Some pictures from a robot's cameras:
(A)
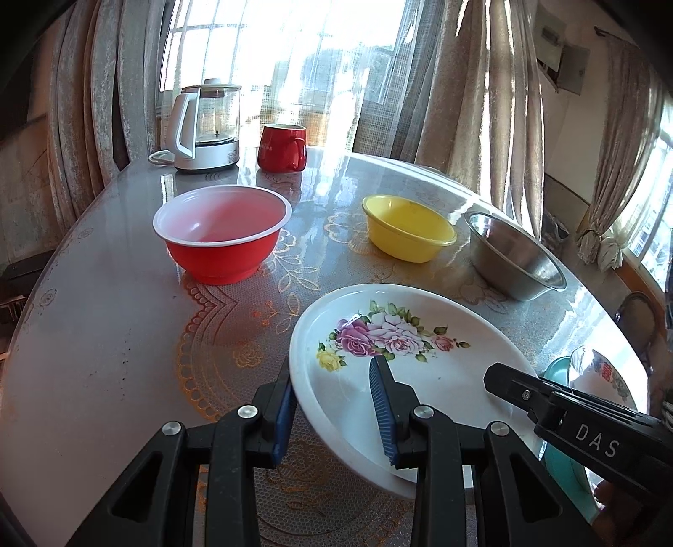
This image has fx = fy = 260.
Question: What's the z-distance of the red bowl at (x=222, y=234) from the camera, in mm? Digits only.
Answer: 229

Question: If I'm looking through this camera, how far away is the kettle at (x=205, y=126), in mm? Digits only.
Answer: 345

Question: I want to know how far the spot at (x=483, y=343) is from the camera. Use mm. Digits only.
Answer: 158

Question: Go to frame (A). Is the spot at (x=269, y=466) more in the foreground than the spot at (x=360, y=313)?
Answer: Yes.

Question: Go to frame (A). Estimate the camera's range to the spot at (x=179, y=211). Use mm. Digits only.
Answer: 188

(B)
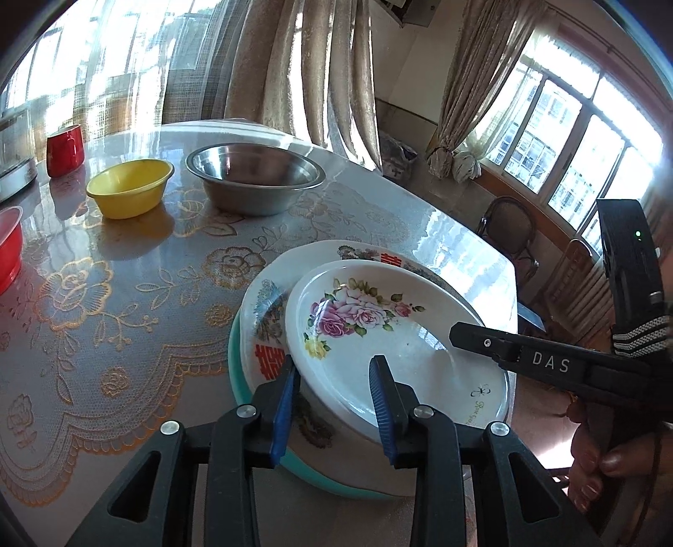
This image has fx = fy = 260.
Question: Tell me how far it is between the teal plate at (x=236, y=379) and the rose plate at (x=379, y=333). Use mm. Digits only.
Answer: 95

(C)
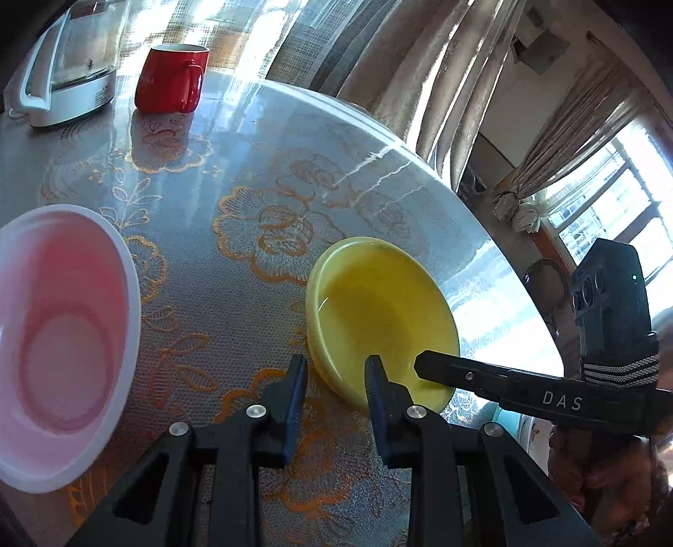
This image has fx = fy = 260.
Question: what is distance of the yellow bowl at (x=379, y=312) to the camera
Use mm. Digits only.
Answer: 185

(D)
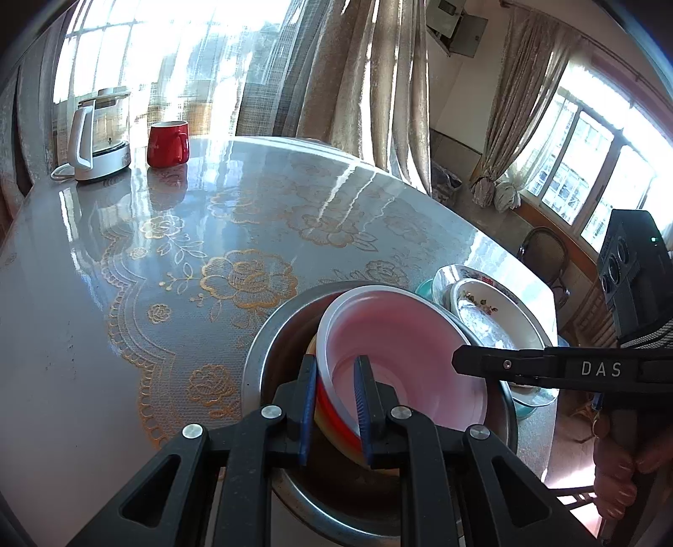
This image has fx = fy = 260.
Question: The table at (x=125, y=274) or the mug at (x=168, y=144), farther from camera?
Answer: mug

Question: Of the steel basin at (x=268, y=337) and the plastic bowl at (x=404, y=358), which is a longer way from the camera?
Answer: plastic bowl

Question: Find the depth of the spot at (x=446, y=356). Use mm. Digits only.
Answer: 169

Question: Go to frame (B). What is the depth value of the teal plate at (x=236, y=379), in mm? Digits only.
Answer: 120

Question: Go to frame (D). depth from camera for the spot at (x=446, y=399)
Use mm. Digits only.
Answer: 155

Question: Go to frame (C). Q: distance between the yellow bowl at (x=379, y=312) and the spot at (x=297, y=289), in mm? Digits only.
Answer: 60

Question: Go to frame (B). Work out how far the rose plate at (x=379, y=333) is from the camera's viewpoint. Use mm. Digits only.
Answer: 169

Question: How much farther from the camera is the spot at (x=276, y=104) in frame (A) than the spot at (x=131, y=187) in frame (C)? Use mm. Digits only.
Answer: 583

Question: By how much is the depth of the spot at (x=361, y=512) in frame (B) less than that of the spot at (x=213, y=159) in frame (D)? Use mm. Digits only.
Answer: 346

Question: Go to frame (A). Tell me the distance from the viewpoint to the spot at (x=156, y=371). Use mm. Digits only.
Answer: 130

